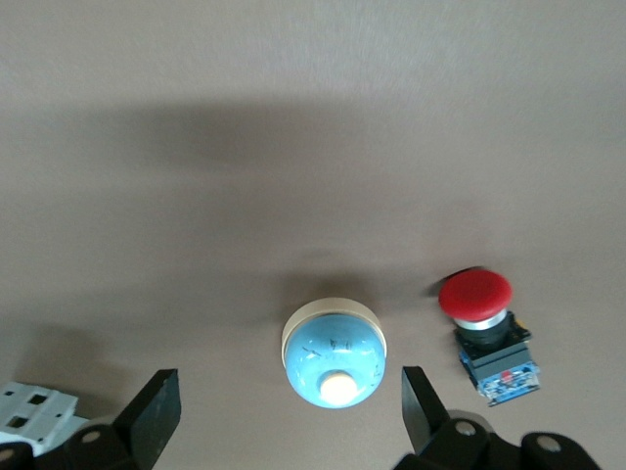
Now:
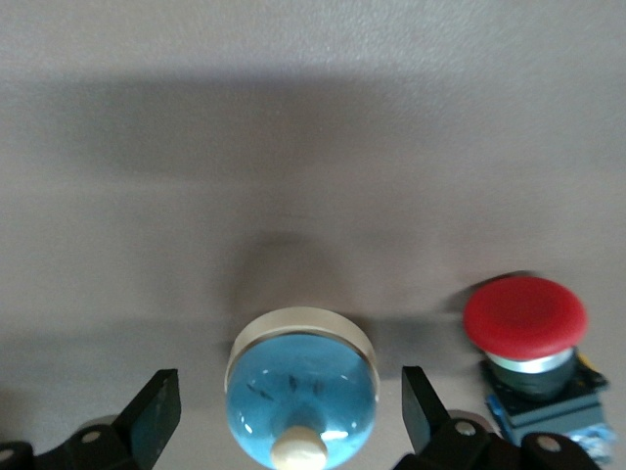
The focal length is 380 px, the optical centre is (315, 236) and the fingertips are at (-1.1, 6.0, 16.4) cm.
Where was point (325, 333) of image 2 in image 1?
[349, 313]
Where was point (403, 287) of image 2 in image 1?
[398, 280]
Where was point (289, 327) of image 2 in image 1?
[324, 311]
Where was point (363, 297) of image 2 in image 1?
[372, 288]
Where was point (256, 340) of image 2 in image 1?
[303, 320]
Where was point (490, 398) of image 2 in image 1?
[461, 353]
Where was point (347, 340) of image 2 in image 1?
[363, 317]
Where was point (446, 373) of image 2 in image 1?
[431, 339]
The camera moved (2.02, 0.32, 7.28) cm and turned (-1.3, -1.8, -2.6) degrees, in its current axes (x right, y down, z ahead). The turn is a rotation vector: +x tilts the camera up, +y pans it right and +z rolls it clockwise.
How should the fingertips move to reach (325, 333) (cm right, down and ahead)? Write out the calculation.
In image 1: (349, 313)
Lens distortion: small
Without the rotation = (349, 313) rotated by (1.3, 1.8, 2.6) degrees = (358, 306)
Shift in x = 358 - 325 = 33 px
Pixels from centre = 358 - 315 = 43 px
Depth = (focal length * move right - pixels from centre * move ahead) / shift = (380 * 2.02 - 43 * 7.28) / 33 = (767.6 - 313.04) / 33 = 454.56 / 33 = 13.8 cm
Right of the camera = (x - centre x) * depth / focal length = (325 - 315) * 13.8 / 380 = 0.4 cm
Down from the camera = (y - centre y) * depth / focal length = (333 - 236) * 13.8 / 380 = 3.5 cm
From the fingertips = (right, down, depth) - fingertips = (0.4, 3.5, 13.8) - (-1.1, 6.0, 16.4) = (1.5, -2.5, -2.6) cm
If I closed now, would that point be between the fingertips? no
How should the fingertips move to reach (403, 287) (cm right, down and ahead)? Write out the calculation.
In image 1: (398, 280)
Lens distortion: small
Without the rotation = (398, 280) rotated by (1.3, 1.8, 2.6) degrees = (408, 276)
Shift in y = 276 - 287 = -11 px
Pixels from centre = 276 - 236 = 40 px
Depth = (focal length * move down - pixels from centre * move ahead) / shift = (380 * 0.32 - 40 * 7.28) / (-11) = (121.6 - 291.2) / (-11) = -169.6 / (-11) = 15.4 cm
Right of the camera = (x - centre x) * depth / focal length = (403 - 315) * 15.4 / 380 = 3.6 cm
Down from the camera = (y - centre y) * depth / focal length = (287 - 236) * 15.4 / 380 = 2.1 cm
From the fingertips = (right, down, depth) - fingertips = (3.6, 2.1, 15.4) - (-1.1, 6.0, 16.4) = (4.7, -3.9, -1.0) cm
If I closed now, would that point be between the fingertips? no
